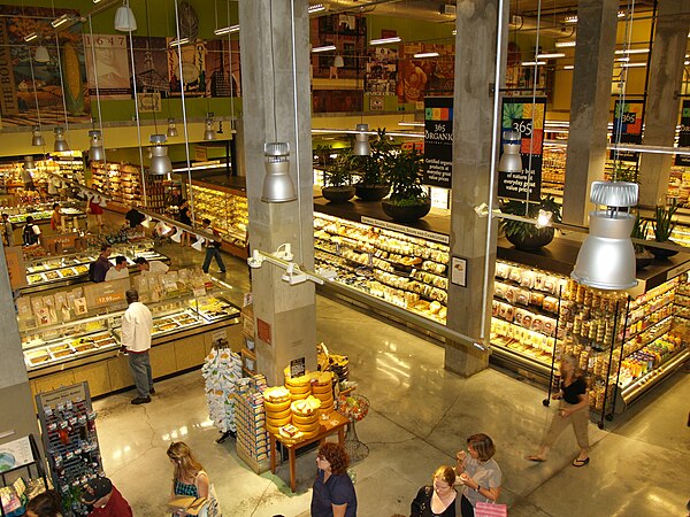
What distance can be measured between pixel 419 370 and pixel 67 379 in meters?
5.22

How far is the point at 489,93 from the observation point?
7.73m

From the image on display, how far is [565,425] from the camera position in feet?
21.6

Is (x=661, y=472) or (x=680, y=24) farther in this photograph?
(x=680, y=24)

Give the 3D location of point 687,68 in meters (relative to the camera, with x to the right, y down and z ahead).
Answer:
(10.37, -5.77, 17.12)

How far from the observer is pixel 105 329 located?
8.74 metres

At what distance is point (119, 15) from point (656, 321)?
8.34 metres

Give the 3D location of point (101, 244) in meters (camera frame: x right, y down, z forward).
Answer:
(-5.74, -0.34, 13.33)

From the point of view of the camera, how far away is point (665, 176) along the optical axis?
515 inches

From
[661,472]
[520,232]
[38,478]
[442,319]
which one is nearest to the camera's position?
[38,478]

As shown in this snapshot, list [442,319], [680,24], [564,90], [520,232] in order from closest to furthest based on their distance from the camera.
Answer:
[520,232], [442,319], [680,24], [564,90]

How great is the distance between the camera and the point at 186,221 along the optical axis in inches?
679

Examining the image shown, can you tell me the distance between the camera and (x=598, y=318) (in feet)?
24.2

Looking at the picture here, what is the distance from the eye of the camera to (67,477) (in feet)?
18.1

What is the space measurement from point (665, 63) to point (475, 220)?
7994 millimetres

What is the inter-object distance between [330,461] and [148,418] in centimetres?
403

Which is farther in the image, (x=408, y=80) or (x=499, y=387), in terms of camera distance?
(x=408, y=80)

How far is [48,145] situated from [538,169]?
14.5 m

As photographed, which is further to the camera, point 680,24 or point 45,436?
point 680,24

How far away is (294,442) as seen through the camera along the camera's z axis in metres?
6.10

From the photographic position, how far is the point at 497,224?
841cm

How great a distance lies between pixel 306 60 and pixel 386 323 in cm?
601

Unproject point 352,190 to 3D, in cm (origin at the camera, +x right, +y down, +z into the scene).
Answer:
(16, -150, 1238)
